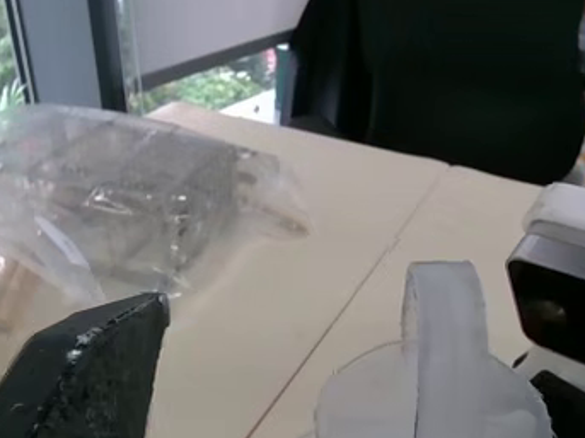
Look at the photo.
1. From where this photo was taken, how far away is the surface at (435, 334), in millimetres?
The camera is 111 mm from the surface at (435, 334).
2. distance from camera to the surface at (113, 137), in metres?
Looks like 0.559 m.
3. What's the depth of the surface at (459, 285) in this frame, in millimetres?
Its depth is about 116 mm.
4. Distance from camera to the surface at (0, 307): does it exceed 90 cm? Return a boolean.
False
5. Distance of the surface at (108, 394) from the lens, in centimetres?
I'd say 7.9 cm.
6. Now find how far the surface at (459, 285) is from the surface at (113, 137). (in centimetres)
They're about 48.2 cm apart.
